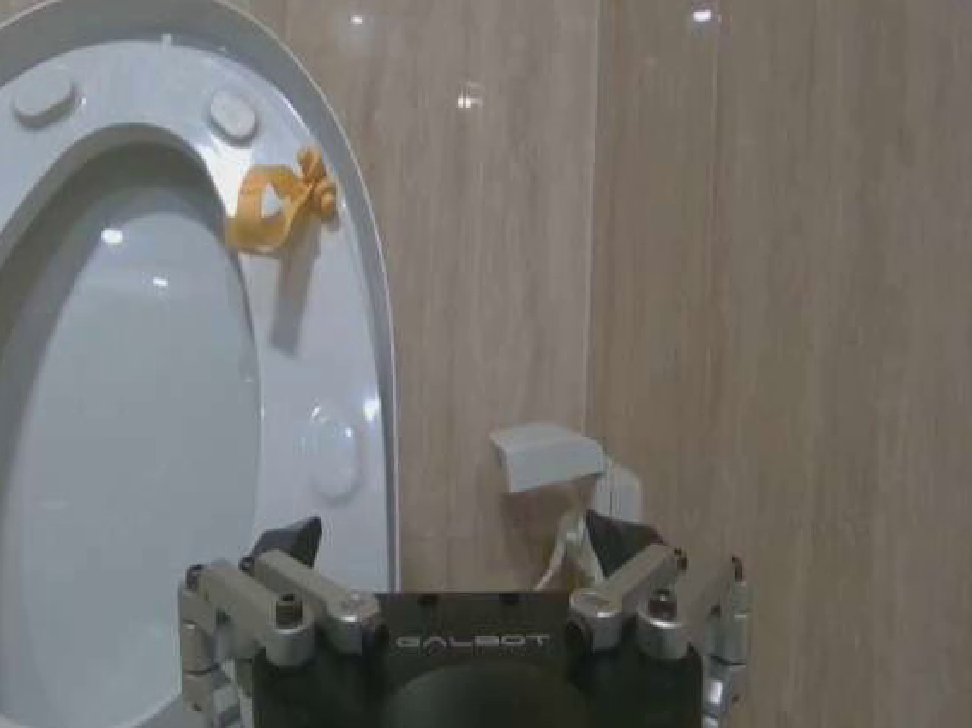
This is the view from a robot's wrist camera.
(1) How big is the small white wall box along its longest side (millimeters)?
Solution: roughly 109 mm
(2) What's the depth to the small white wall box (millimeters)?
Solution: roughly 621 mm
